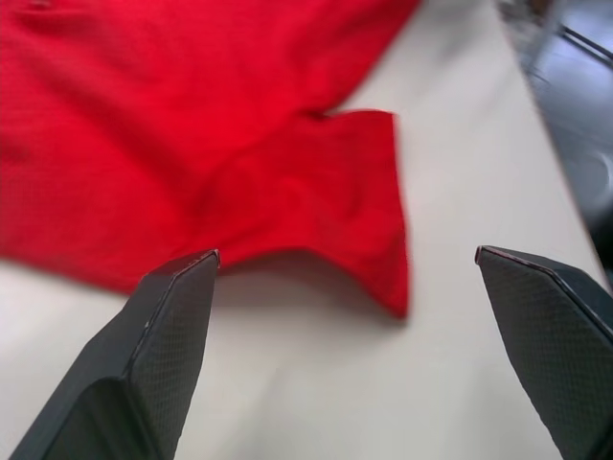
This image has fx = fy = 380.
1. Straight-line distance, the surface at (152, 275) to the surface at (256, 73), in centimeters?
21.2cm
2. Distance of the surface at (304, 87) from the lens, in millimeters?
Depth: 241mm.
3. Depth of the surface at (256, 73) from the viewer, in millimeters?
That's 254mm.
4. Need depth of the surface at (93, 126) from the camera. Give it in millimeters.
Its depth is about 211mm.
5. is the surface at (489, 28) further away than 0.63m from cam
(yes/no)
no
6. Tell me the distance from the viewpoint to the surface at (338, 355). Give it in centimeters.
Somewhere near 14.8cm.
